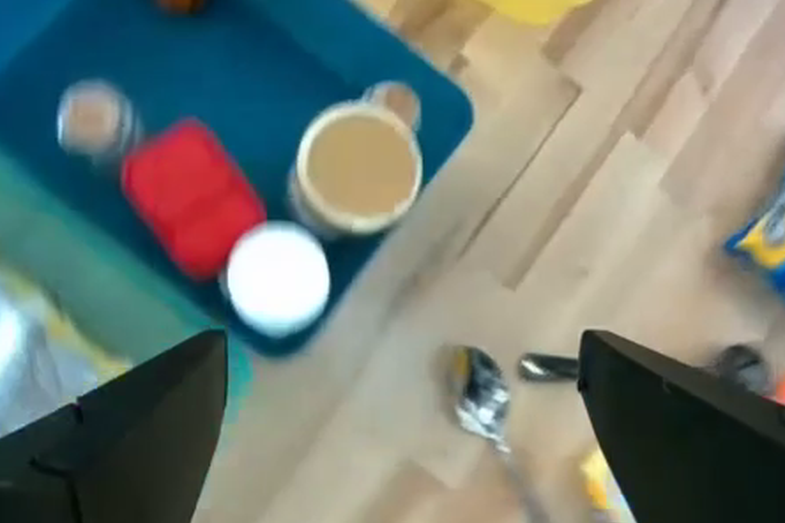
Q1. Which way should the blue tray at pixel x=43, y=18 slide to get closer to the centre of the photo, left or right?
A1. Right

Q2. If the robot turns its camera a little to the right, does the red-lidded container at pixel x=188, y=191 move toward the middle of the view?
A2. No

